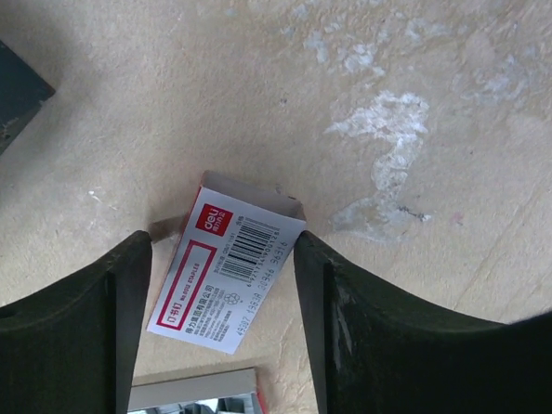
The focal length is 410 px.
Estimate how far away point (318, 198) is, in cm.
14.7
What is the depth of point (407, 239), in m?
0.156
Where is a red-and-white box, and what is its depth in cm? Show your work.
Position in the image: (244, 219)
Edges: (177, 248), (272, 283)
Apparent span = sqrt((272 - 177)^2 + (283 - 248)^2) = 101 px
True span: about 3.7 cm
Distance from the camera = focal length * true span / apparent span = 410 * 3.7 / 101 = 15.0 cm
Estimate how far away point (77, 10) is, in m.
0.118
